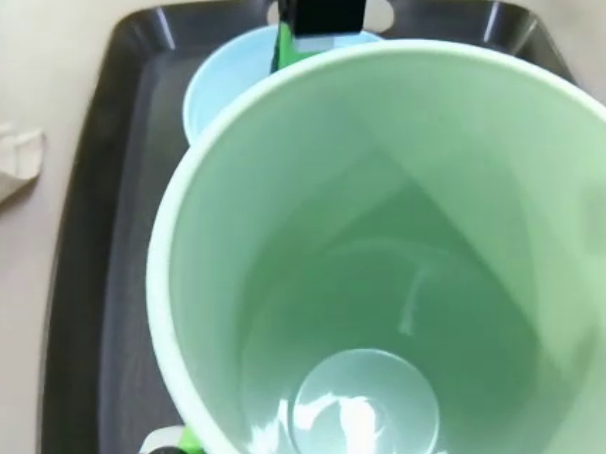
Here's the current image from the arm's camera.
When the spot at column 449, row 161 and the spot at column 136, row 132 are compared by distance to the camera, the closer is the spot at column 449, row 161.
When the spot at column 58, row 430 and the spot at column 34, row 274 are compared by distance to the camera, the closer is the spot at column 58, row 430.
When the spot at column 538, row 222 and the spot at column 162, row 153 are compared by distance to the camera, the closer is the spot at column 538, row 222.
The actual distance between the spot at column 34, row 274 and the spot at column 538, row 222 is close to 24.2 centimetres.
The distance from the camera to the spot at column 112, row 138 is 27.7 centimetres.
